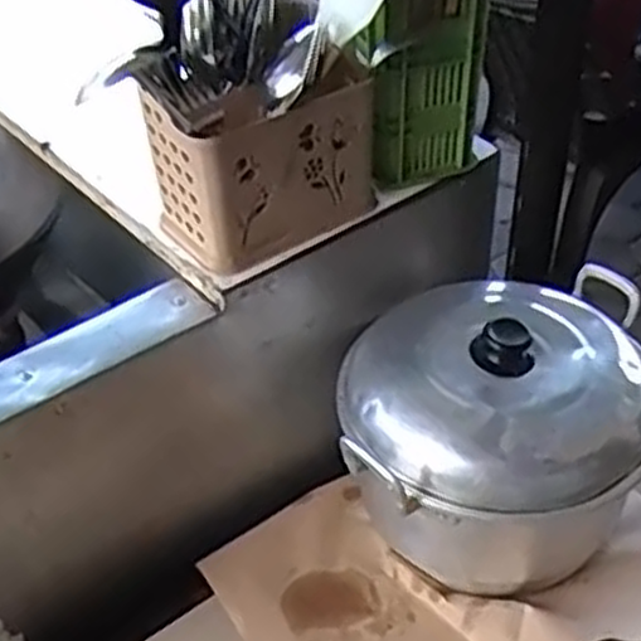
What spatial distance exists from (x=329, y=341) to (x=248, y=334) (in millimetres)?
101

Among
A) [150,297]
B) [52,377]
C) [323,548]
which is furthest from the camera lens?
[323,548]

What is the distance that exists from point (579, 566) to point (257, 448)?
28.9 centimetres

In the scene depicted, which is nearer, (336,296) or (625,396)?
(625,396)

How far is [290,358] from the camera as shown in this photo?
767 millimetres

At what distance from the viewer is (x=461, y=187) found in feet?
2.650

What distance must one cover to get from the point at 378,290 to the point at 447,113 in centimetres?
16.0

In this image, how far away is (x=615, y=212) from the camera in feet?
8.952

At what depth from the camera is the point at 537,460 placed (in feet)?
2.118

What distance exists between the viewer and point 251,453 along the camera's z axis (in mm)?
792

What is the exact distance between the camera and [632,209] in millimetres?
2788

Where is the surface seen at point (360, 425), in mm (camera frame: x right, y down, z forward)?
(30, 79, 698)

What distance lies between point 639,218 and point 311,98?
229.8cm

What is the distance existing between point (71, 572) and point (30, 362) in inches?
7.33

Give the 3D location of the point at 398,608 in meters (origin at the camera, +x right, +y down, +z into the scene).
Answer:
(0.064, 0.238, 0.756)

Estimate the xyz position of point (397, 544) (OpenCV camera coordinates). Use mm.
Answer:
(67, 196, 803)

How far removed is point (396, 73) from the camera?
707 millimetres

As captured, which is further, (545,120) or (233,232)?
(545,120)

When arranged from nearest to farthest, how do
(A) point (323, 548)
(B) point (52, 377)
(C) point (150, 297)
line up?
1. (B) point (52, 377)
2. (C) point (150, 297)
3. (A) point (323, 548)

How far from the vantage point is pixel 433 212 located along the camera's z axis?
2.633 ft

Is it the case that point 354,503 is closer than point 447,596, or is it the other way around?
point 447,596

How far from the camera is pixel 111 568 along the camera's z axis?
755mm

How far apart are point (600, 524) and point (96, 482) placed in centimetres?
39.7
